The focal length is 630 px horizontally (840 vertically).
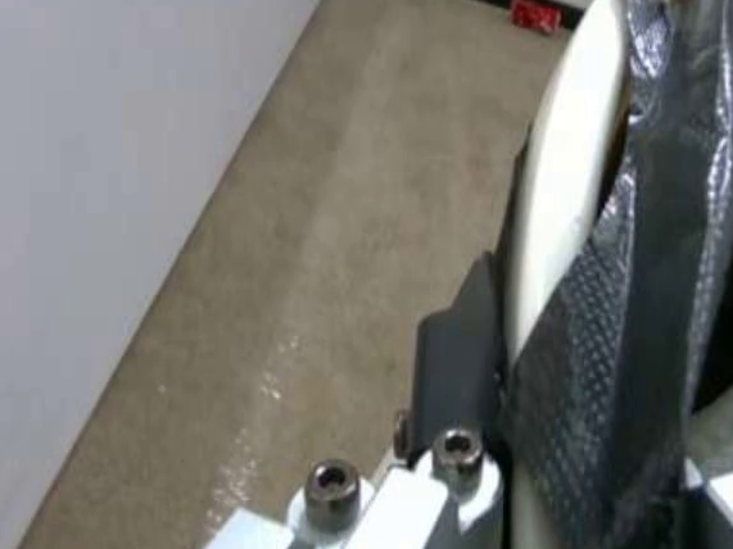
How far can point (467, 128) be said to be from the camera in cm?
118.8

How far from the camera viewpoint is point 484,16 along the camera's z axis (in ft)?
5.082

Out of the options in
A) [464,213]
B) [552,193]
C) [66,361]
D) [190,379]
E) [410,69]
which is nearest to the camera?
[552,193]

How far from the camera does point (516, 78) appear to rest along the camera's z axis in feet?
4.427

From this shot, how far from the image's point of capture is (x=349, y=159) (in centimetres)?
104.7

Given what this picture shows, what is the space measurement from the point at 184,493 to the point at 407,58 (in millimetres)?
880

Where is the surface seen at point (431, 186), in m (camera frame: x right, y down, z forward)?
(0.112, -0.110, 1.044)

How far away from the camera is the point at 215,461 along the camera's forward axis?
67.5 centimetres

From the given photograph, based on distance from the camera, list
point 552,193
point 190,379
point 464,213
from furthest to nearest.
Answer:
point 464,213 > point 190,379 > point 552,193

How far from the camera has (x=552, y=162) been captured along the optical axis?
0.116m

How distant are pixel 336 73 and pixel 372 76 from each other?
0.237 feet

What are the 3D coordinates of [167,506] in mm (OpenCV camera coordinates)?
(-187, 167, 631)

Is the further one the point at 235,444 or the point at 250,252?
the point at 250,252

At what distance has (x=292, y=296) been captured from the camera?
2.735 feet

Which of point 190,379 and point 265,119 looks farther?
point 265,119

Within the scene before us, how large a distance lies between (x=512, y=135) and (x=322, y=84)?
364 millimetres

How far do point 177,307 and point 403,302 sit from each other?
11.17 inches

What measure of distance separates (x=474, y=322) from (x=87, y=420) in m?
0.619

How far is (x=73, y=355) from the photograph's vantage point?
22.93 inches

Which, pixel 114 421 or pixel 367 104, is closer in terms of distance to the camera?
pixel 114 421

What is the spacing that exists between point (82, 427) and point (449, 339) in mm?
597

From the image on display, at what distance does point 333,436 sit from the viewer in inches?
28.12

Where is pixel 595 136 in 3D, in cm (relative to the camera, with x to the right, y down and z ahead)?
(4.4, -2.0, 11.6)
